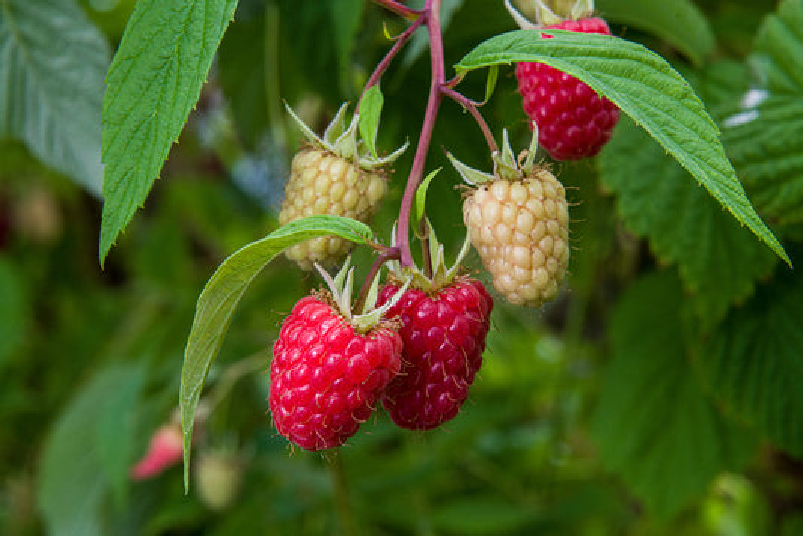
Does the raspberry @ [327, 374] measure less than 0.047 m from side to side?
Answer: yes
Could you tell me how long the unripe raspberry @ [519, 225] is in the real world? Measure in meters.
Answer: 0.03
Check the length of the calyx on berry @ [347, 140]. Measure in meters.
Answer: 0.02
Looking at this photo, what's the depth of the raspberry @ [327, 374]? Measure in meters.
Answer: 0.18
